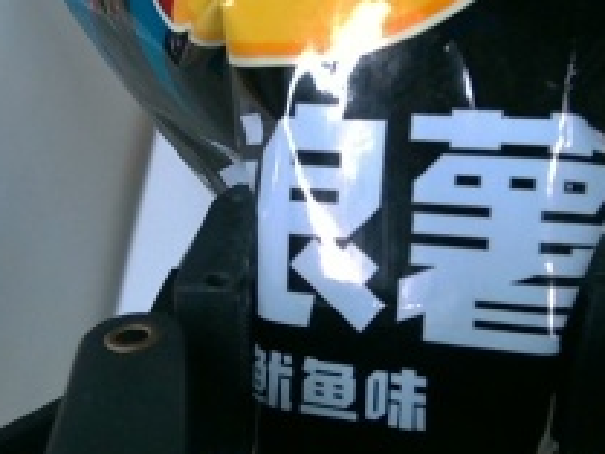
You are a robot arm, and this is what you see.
Query: Kindly provide the distance between the surface at (305, 420) and the surface at (279, 241). Answer in centimetres.
Result: 2.2 centimeters
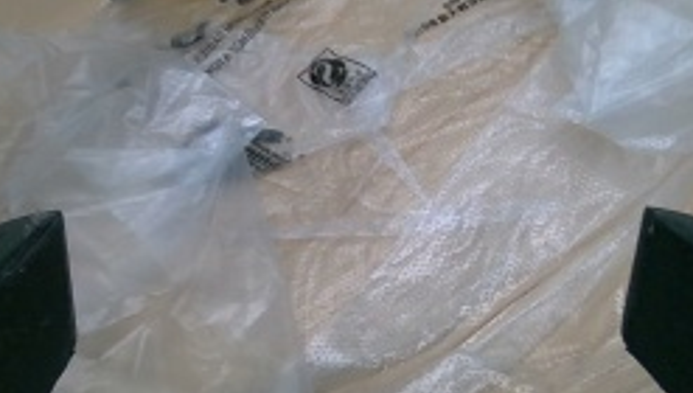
Query: Kindly provide the distance between the surface at (214, 259) and the surface at (579, 377). Answer in centimetres.
Result: 8.9 centimeters
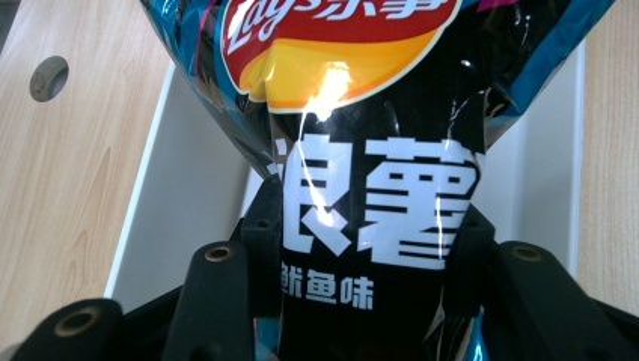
Query: Kindly provide the distance between the surface at (487, 230) and the surface at (579, 57). Answer in centimetres.
Result: 15.4 centimeters
